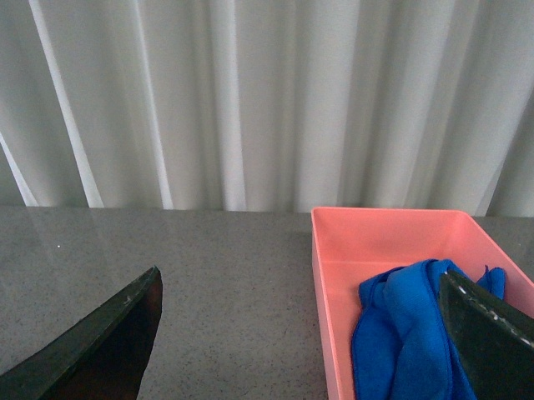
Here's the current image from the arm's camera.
- forward TCP travel left to the blue towel at <409, 334>: 18.2 cm
- the blue towel at <409, 334> offset left or right of the jaws: 15.7 cm to the right
